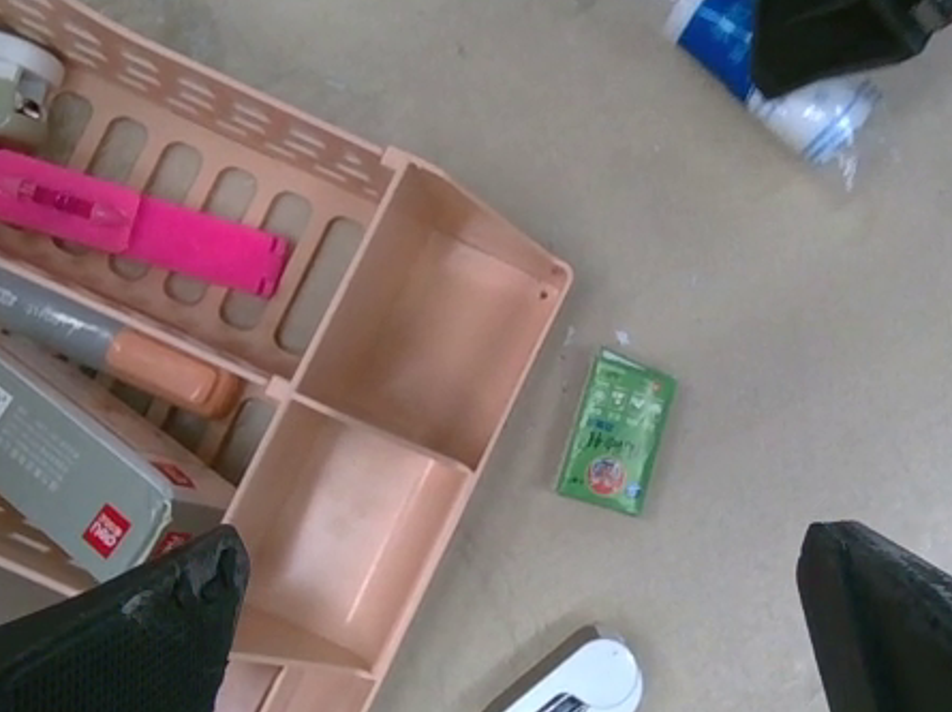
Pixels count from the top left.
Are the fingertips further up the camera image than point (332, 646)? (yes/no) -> yes
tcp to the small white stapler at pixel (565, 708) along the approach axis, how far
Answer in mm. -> about 62mm
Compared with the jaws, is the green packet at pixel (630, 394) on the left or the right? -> right
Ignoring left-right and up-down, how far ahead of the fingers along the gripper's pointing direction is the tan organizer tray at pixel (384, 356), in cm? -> about 17.4cm
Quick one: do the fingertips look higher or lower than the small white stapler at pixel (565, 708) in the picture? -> higher
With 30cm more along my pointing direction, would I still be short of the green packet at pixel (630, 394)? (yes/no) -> no
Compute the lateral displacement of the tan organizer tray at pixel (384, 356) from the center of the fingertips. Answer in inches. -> 2.9in left
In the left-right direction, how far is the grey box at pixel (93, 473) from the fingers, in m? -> 0.144m left
